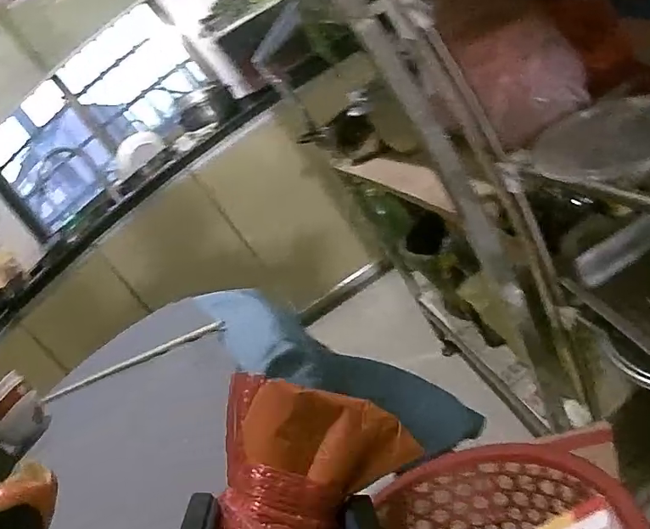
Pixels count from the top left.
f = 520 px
<question>Give the range difference of the spot at (25, 131) relative to the spot at (176, 386). (in centimetres) No need to be exact. Just the number.</question>
<answer>163</answer>
<question>Give the range difference of the spot at (330, 292) relative to the spot at (504, 201). (in centimetres) No need to be exact. Just the number.</question>
<answer>139</answer>
<question>Tell me the distance from the viewpoint to the spot at (236, 137). (in centimetres) No need to be exact. Just the number.</question>
<answer>171</answer>
<question>Checking: how far is the spot at (316, 317) from my camera right now? (in centimetres) No need to be exact. Just the number.</question>
<answer>193</answer>
